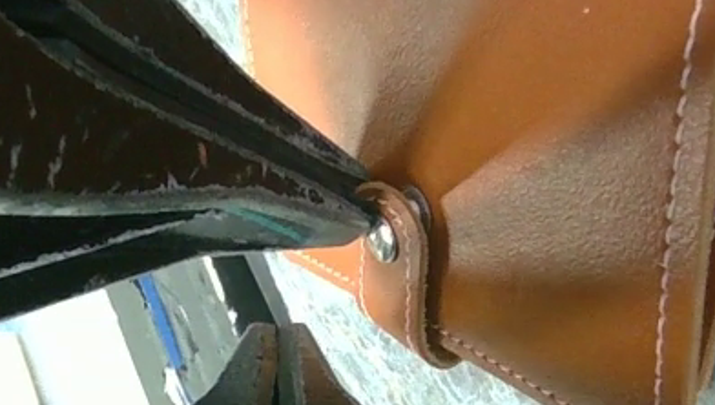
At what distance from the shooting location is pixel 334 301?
19.4cm

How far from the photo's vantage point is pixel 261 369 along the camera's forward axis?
0.114 meters

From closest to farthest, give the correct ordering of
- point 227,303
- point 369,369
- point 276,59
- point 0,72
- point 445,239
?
point 0,72, point 445,239, point 276,59, point 369,369, point 227,303

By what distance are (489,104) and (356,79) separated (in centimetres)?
2.9

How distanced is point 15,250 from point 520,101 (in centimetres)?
7.2

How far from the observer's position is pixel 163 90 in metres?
0.094

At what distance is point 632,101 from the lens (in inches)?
3.86

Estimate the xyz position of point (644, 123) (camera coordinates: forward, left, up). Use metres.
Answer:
(0.097, -0.034, 0.009)

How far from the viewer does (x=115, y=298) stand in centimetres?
33.3

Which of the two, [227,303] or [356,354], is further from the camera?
[227,303]

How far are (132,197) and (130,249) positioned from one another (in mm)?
46

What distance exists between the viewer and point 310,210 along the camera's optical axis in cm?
12.0

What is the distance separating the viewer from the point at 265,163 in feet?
0.364

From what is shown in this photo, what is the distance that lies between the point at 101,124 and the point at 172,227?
0.043 metres

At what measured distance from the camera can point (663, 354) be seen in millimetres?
101

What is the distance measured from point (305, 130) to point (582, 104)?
1.60 inches

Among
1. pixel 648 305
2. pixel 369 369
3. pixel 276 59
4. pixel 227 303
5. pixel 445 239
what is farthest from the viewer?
pixel 227 303

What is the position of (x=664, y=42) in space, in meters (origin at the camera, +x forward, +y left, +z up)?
(0.093, -0.034, 0.018)

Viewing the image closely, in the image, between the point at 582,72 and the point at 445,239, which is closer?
the point at 582,72

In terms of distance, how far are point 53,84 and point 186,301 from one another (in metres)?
0.208

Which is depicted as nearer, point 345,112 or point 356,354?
point 345,112

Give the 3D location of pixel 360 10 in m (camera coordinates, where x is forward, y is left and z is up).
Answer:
(0.134, 0.000, 0.032)

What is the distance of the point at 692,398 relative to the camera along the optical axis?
10.2cm
